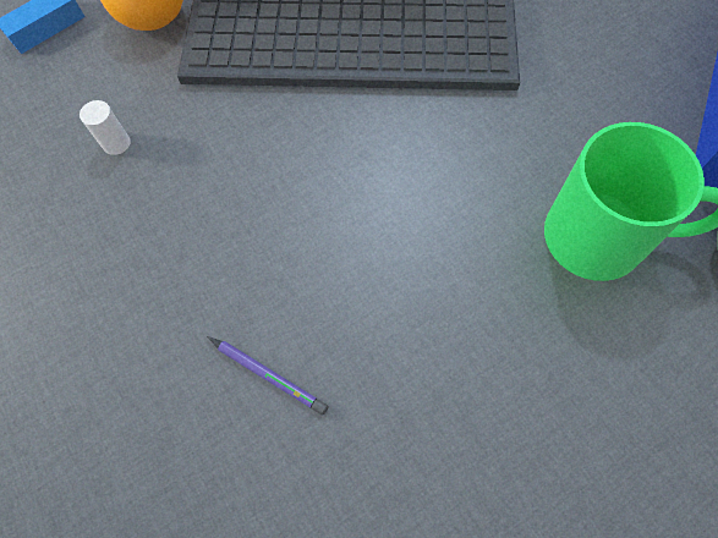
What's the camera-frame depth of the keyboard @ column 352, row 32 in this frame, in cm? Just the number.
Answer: 53.1
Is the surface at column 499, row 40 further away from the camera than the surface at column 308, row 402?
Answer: yes
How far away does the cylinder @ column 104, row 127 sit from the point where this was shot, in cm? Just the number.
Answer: 47.7
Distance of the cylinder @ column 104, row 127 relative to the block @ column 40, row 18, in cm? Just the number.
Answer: 15.9
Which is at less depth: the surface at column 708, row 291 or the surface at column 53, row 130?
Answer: surface at column 708, row 291
